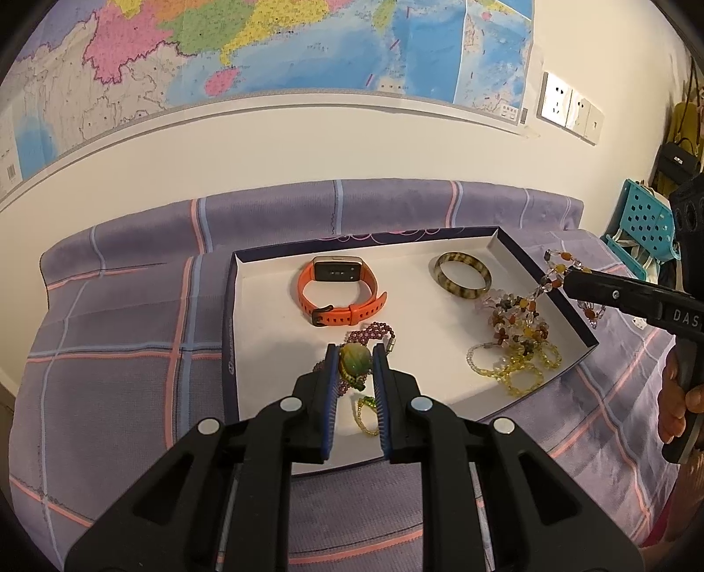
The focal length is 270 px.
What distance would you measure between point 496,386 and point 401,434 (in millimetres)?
146

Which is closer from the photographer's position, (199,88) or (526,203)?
(199,88)

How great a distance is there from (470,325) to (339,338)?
11.2cm

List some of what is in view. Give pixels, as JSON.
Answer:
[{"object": "purple bead bracelet", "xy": [372, 330]}, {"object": "small ring", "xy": [368, 414]}, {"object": "map", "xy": [264, 49]}]

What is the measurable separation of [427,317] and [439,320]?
0.035 feet

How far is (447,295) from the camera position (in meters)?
0.241

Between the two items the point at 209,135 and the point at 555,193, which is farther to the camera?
the point at 555,193

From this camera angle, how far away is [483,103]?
0.278 metres

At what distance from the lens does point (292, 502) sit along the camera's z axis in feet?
0.371

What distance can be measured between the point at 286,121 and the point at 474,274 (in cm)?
26.2

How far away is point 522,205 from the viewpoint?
39.0 centimetres

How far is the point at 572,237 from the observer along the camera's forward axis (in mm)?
359

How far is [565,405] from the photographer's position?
158 mm

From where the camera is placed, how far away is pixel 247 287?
0.746 ft

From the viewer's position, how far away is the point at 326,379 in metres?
0.093

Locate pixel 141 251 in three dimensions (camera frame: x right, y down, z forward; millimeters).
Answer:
(-261, -40, 256)

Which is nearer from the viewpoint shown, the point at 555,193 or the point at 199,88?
the point at 199,88

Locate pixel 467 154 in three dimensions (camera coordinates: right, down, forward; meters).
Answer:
(0.163, -0.186, 0.331)
